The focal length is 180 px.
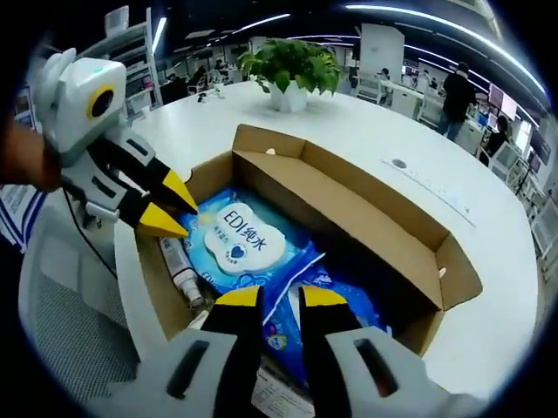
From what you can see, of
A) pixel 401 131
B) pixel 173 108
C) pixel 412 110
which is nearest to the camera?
pixel 401 131

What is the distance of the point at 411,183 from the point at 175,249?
1.450 ft

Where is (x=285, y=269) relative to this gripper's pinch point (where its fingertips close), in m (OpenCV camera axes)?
(-0.006, 0.002, 0.031)

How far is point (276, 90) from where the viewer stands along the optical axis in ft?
1.91

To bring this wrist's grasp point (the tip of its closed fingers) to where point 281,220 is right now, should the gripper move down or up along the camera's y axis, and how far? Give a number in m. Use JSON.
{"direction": "up", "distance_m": 0.039}

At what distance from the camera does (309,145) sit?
32.8cm

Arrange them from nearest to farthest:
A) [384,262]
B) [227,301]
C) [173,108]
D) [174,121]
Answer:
[227,301] < [384,262] < [174,121] < [173,108]

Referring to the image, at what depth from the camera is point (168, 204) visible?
6.27 inches

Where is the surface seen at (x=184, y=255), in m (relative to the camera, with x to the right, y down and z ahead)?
(-0.115, 0.060, 0.195)

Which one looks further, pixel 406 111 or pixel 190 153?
pixel 406 111

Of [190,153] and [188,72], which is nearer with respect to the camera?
[190,153]

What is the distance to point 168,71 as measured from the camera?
4090 mm

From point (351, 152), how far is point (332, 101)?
540 millimetres

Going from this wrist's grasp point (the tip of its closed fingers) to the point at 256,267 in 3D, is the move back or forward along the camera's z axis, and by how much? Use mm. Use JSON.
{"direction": "forward", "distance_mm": 43}

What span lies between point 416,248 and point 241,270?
0.21m

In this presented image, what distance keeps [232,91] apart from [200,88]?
5.13 meters

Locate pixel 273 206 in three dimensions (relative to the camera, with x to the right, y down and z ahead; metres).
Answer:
(-0.007, 0.001, 0.214)

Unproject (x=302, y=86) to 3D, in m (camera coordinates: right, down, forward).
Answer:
(0.076, -0.389, 0.503)

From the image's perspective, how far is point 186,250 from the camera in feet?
0.67

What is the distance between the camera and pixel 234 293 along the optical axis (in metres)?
0.09

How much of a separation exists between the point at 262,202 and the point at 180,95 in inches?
107.36

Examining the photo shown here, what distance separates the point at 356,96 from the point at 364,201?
3391mm

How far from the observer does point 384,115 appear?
0.66 meters

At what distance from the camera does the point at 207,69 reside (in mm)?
4521

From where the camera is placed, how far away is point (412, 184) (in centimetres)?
31.6

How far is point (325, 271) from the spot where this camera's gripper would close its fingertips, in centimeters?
3.9

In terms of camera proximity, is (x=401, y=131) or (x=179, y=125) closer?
(x=401, y=131)
